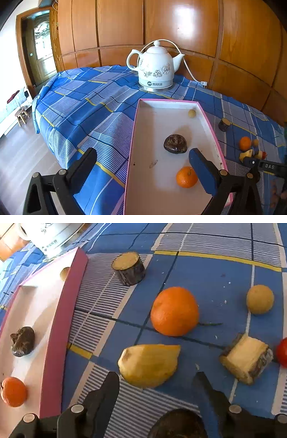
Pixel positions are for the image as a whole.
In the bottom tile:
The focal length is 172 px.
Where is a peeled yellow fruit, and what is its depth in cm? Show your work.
Location: (149, 365)
Endpoints: (118, 366), (177, 366)
Apparent span = 177 − 118 = 59 px
Physical span ≈ 3.9 cm
Distance from the camera = focal length × physical span ÷ apparent span = 172 × 3.9 ÷ 59 = 11.4 cm
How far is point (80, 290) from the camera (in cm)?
22.3
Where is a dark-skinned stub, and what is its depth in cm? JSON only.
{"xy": [129, 268], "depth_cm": 17.9}
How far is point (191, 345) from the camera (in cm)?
14.4
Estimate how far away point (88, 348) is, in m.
0.173
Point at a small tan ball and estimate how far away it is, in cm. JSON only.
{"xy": [259, 299], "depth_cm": 12.6}
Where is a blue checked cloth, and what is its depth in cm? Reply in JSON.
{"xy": [215, 226], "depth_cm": 20.9}
